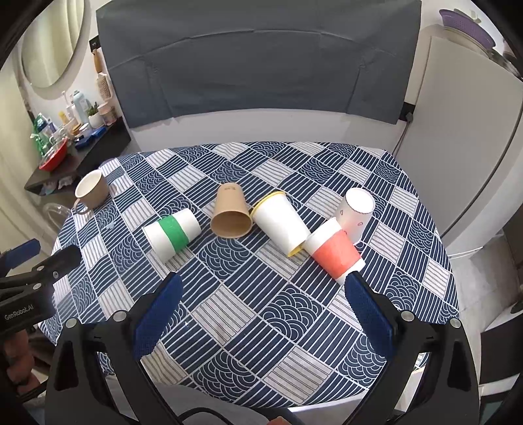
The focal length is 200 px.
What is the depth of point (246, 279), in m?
0.308
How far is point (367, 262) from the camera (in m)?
0.318
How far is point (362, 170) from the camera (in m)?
0.469
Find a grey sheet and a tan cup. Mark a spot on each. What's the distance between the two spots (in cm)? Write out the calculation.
Grey sheet: pixel (177, 58), depth ~ 46.9 cm
Tan cup: pixel (231, 220), depth ~ 35.3 cm
Gap in the image plane ~ 58.1 cm
Depth gap = 46.9 - 35.3 = 11.6 cm
Distance = sqrt(gap in the image plane**2 + depth gap**2) = sqrt(58.1**2 + 11.6**2) = 59.2 cm
